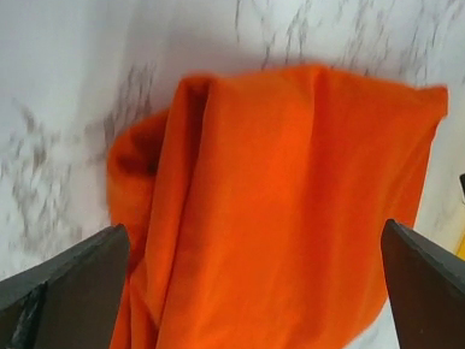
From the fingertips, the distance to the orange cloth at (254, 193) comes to 0.06m.
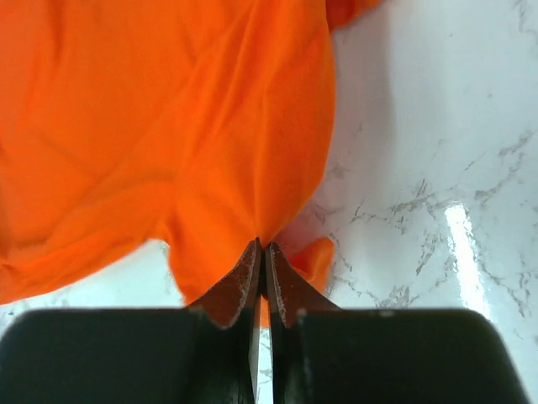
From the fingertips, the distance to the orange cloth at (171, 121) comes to 0.14m.
